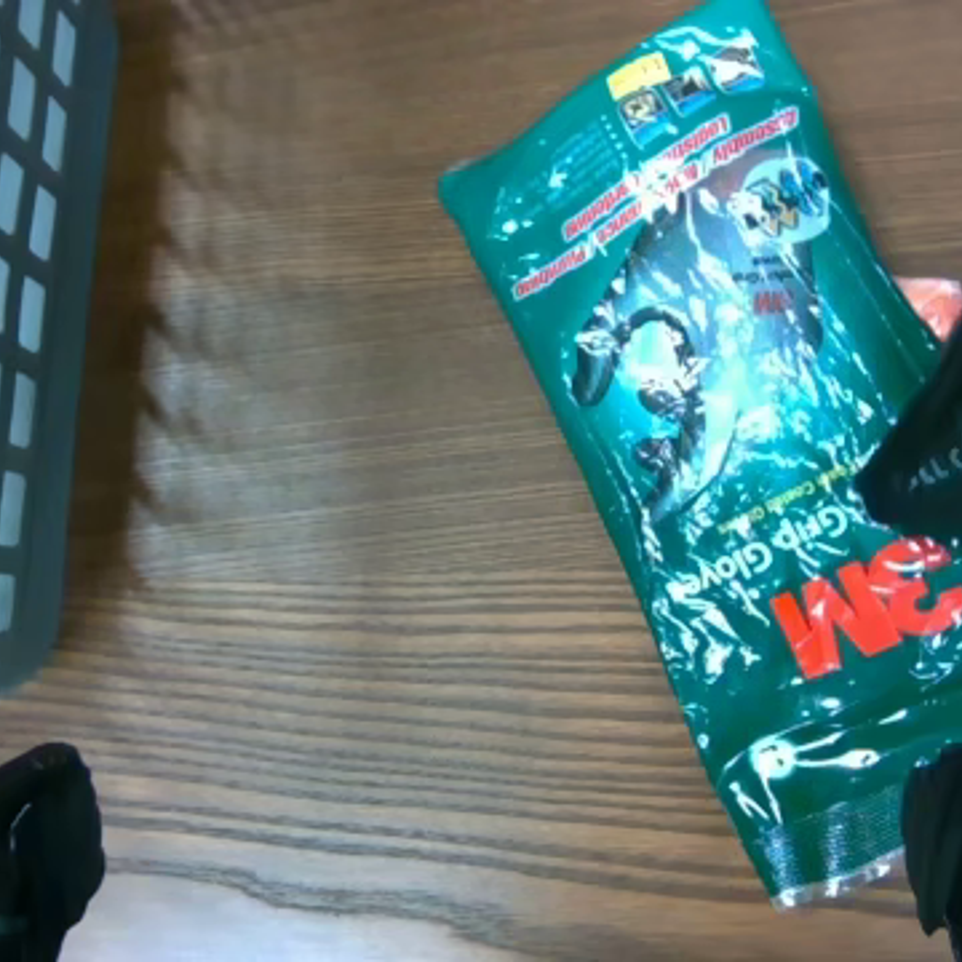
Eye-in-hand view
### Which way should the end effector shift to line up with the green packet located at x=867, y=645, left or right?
Should be right.

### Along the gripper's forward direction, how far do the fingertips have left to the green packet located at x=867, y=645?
Something like 15.5 cm.

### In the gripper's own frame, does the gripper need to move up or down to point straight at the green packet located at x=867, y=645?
It's down.

